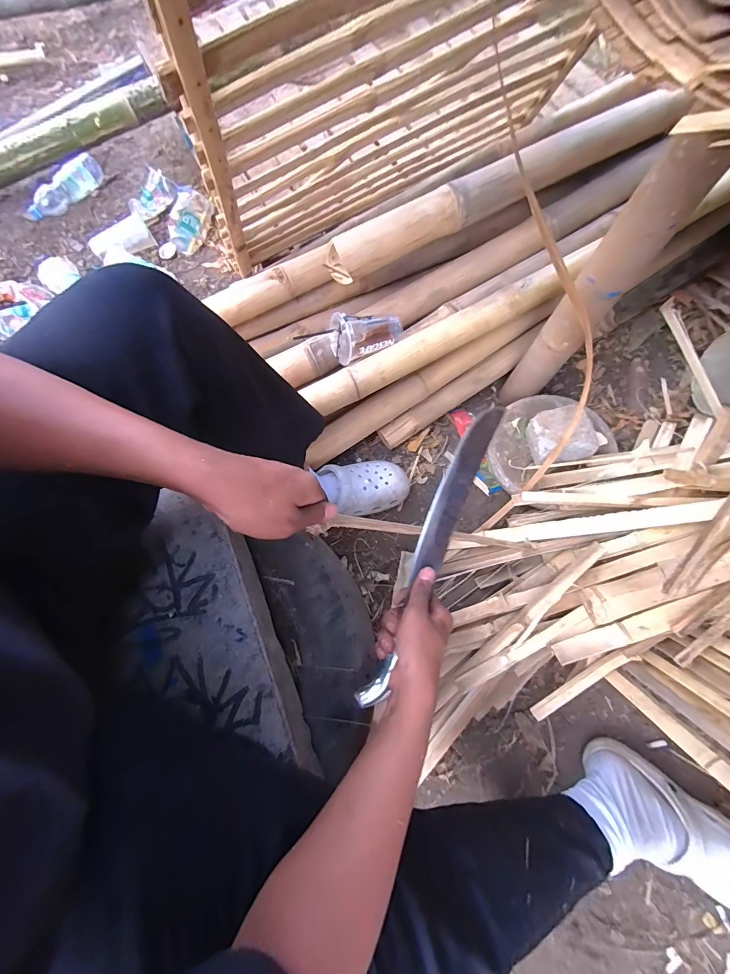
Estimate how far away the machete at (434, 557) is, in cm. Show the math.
Opposite edges: (488, 409), (365, 707)
True size ≈ 39.8 cm
Size in the image = √((488 - 365)² + (707 - 409)²) = 322 px
Focal length ≈ 380 px
Distance from the camera = focal length × true size / size in the image = 380 × 39.8 / 322 = 47.0 cm
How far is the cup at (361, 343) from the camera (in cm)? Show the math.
Opposite edges: (329, 337), (401, 337)
True size ≈ 13.7 cm
Size in the image = 401 - 329 = 72 px
Distance from the camera = focal length × true size / size in the image = 380 × 13.7 / 72 = 72.3 cm
